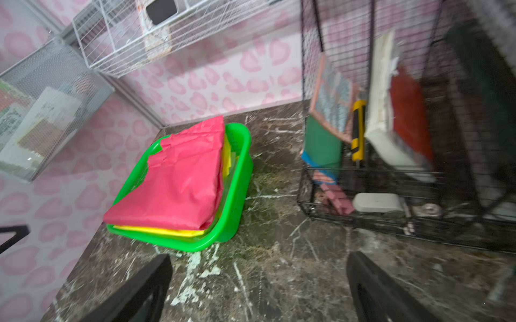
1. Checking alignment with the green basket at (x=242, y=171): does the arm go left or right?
left
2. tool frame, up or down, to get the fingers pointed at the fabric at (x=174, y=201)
down
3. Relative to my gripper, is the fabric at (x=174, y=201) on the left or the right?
left
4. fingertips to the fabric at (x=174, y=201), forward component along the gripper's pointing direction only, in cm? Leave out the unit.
21.6
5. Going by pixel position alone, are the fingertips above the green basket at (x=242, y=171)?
no
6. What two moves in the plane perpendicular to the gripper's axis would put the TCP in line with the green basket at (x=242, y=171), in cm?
left by 2.8, then down by 8.4
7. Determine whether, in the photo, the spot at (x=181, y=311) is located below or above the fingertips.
below
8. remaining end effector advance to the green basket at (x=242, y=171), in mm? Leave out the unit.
241
